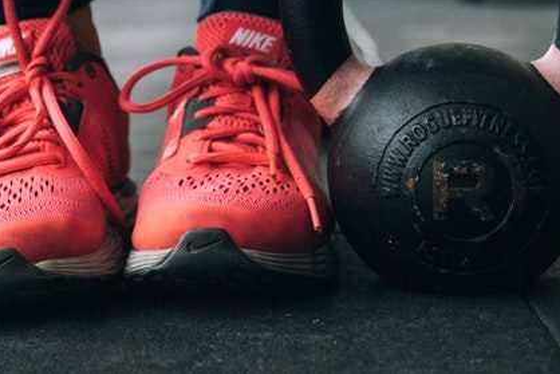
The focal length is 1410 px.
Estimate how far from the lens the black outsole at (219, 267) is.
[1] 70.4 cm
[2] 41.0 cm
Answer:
[1] 70.4 cm
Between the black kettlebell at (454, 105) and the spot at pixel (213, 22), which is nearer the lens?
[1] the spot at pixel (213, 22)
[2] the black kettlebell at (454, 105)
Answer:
[2] the black kettlebell at (454, 105)
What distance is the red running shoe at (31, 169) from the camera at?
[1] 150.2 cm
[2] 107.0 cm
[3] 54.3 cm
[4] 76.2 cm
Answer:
[4] 76.2 cm
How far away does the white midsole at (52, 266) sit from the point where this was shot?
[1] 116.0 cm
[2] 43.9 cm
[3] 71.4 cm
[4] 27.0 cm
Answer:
[3] 71.4 cm
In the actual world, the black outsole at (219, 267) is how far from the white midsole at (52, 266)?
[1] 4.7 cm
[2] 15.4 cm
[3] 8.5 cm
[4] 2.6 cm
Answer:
[3] 8.5 cm
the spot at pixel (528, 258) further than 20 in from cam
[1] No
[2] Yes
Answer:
[2] Yes
